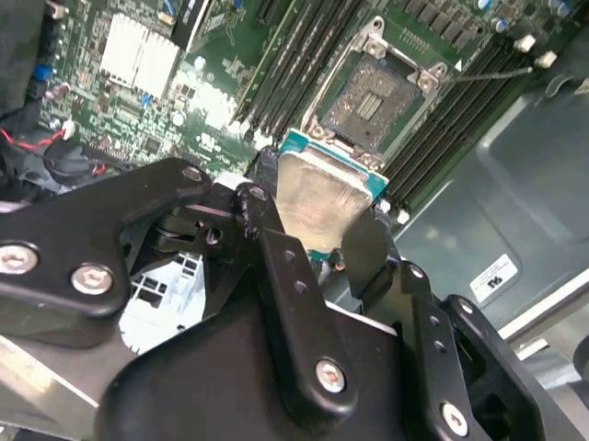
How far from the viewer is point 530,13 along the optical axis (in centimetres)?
23.6

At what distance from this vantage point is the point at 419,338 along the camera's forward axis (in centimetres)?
8.4

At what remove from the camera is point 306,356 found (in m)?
0.06

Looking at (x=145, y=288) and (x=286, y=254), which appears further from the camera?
(x=145, y=288)

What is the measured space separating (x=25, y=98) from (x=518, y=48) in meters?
0.33

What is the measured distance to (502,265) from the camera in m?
0.22

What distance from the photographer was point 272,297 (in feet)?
0.24

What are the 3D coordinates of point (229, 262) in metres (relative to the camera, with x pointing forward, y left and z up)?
(0.107, 0.018, -0.013)

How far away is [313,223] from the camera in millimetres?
156

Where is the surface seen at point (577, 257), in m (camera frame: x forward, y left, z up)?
(0.177, -0.140, -0.019)

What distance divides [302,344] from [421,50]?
24.7cm

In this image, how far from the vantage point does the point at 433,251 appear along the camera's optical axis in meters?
0.28

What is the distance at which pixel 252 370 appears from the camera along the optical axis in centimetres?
6.4

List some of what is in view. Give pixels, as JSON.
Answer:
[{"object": "thin locking lever", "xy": [497, 75]}]

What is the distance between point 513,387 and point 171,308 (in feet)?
0.87

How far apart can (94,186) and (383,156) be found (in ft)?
0.81

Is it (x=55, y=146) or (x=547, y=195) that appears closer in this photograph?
(x=547, y=195)

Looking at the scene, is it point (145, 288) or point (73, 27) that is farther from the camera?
point (145, 288)
